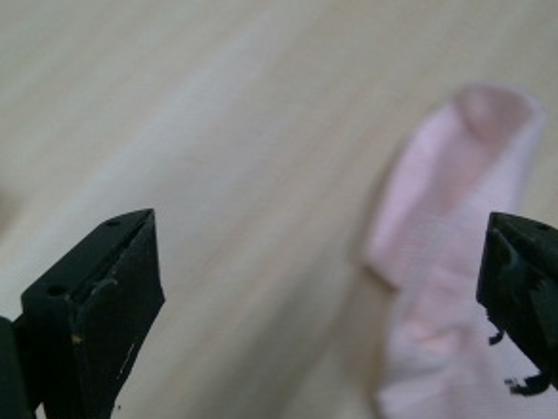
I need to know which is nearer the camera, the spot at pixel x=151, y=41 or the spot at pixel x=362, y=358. The spot at pixel x=362, y=358.
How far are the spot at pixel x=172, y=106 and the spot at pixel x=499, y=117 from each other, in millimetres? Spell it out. One hundred fifty-one millimetres.
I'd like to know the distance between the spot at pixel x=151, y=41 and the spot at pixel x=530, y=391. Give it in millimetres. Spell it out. Two hundred eighteen millimetres.
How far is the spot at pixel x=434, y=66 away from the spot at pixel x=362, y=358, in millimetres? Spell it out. One hundred forty-four millimetres.
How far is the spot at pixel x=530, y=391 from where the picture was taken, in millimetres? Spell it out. One hundred fifty-six millimetres.
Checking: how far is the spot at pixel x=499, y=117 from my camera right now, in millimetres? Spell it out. One hundred ninety-four millimetres.
